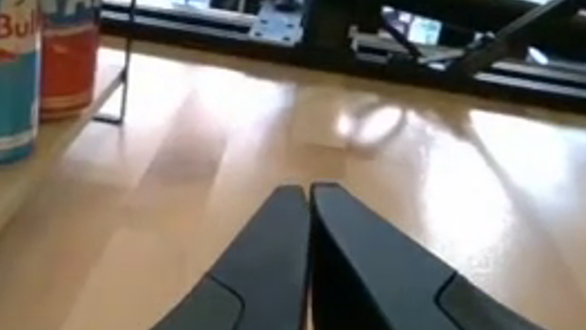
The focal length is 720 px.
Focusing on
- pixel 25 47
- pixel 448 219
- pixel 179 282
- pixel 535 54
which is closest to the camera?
pixel 25 47

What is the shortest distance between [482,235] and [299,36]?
35.0 centimetres

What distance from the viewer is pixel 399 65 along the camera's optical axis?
29.70 inches

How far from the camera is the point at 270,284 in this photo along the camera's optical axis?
74 millimetres

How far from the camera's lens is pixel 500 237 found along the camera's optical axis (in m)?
0.50

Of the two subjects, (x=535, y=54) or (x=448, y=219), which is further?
(x=535, y=54)

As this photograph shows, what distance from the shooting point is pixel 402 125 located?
2.136 ft

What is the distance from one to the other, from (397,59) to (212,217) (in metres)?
0.36

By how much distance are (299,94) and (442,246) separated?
0.836 feet

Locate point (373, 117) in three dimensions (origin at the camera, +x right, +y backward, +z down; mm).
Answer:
(71, -662, -45)

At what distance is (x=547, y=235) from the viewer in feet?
1.69

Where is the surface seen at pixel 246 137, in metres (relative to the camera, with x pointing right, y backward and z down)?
(-0.038, -0.575, -0.023)

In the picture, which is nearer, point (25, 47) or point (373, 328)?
point (373, 328)

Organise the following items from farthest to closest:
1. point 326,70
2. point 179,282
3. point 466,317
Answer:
point 326,70 → point 179,282 → point 466,317

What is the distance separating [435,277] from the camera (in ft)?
0.25

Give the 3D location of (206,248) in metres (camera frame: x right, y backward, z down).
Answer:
(-0.052, -0.426, 0.048)

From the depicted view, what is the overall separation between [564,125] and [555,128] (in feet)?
0.04

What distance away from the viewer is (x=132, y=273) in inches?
15.47

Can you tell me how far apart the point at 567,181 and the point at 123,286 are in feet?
1.26

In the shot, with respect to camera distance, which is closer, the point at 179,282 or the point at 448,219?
the point at 179,282

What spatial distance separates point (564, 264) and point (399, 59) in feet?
1.06

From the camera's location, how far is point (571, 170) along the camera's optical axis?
626 mm

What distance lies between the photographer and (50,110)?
1.415 feet
